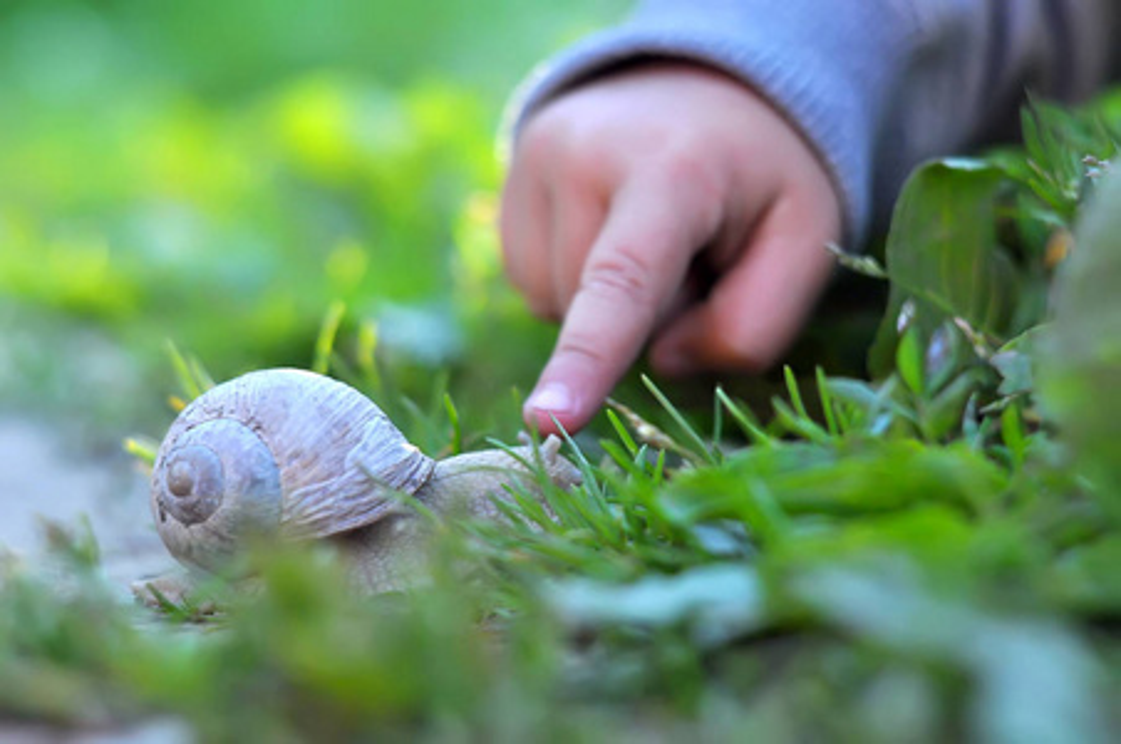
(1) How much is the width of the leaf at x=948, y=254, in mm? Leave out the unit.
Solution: 20
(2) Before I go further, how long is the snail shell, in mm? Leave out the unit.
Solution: 38
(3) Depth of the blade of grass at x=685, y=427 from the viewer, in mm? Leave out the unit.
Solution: 272
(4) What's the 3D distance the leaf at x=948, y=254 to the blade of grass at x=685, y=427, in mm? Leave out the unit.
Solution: 65
